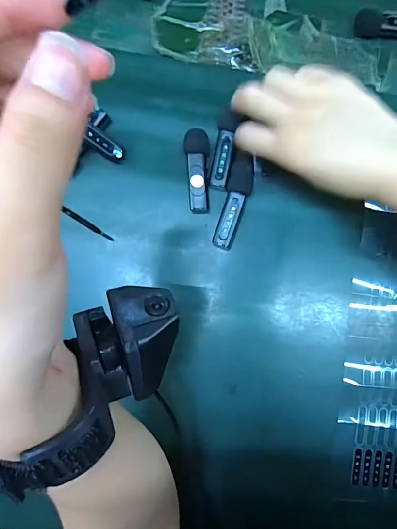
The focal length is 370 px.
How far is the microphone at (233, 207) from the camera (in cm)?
30.7
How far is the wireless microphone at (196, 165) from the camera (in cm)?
30.4
